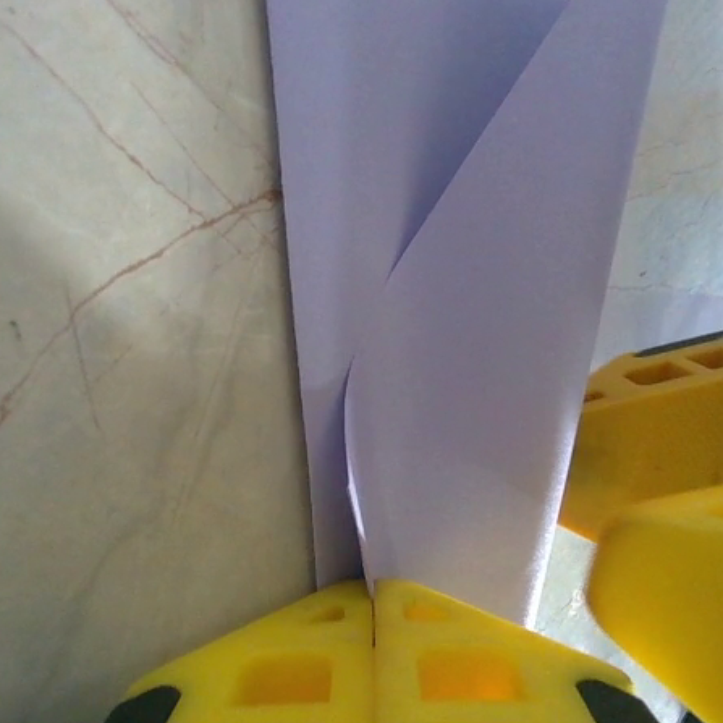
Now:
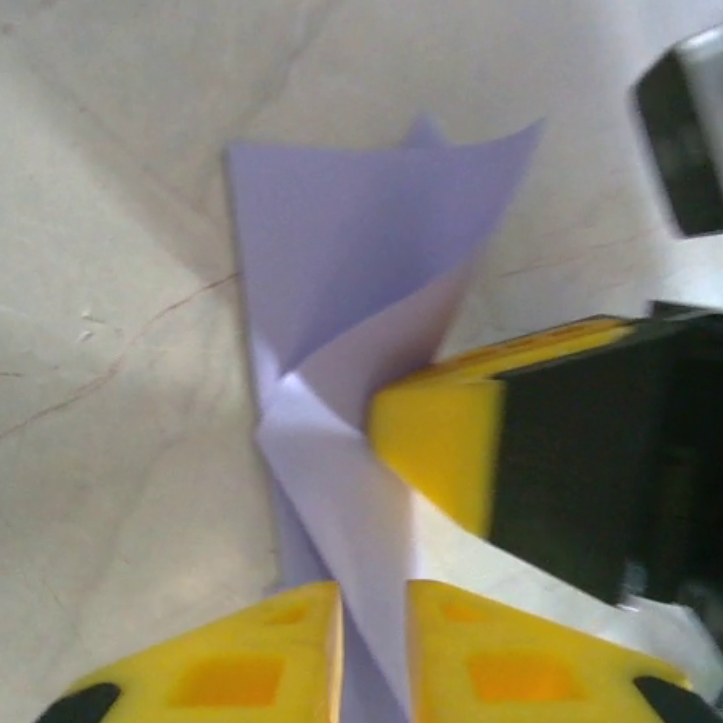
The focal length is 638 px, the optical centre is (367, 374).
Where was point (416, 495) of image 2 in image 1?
hidden
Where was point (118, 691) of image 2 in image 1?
on the gripper
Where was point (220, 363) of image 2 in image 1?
[220, 371]
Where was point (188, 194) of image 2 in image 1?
[158, 31]
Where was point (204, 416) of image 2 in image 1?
[192, 470]
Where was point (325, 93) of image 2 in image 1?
out of view
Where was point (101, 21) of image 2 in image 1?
out of view
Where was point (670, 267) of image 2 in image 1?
out of view
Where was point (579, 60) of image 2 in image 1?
out of view
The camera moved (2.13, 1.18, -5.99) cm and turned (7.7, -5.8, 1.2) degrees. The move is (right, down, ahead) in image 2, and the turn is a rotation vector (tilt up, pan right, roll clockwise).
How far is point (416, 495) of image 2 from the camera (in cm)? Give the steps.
In image 1: hidden, so can't triangulate
Depth by eye ≈ 17.4 cm
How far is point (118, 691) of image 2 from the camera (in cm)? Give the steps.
In image 1: it moves with the camera, so can't triangulate
Depth by eye ≈ 6.2 cm
